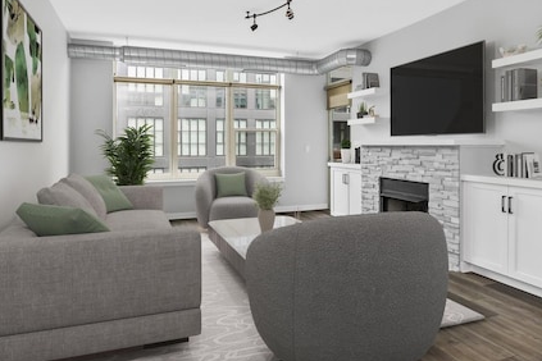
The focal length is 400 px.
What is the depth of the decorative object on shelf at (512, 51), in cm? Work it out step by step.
Opposite edges: (498, 51), (526, 48)
Real size ≈ 26.1 cm
Apparent size = √((526 − 498)² + (51 − 48)²) = 28 px
Depth = focal length × real size / apparent size = 400 × 26.1 / 28 = 372.9 cm
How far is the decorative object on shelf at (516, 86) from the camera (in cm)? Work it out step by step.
Opposite edges: (500, 84), (538, 84)
Real size ≈ 32.6 cm
Apparent size = 538 − 500 = 38 px
Depth = focal length × real size / apparent size = 400 × 32.6 / 38 = 343.2 cm
